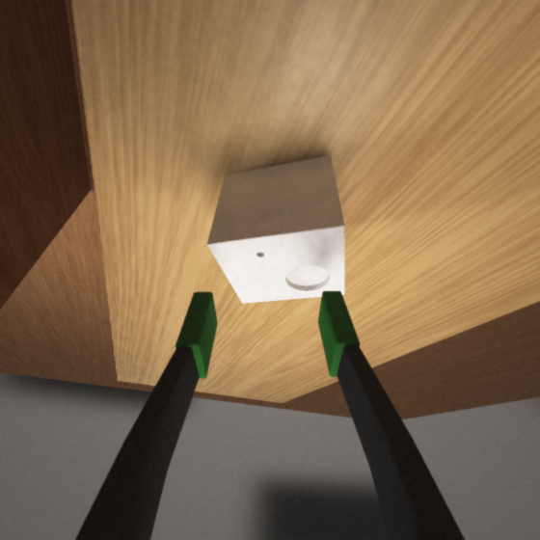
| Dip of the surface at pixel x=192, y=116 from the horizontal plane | 0° |
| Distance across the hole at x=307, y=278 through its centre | 3cm |
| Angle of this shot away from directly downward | 52° |
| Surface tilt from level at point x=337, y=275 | 0° |
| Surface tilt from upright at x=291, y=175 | 0° |
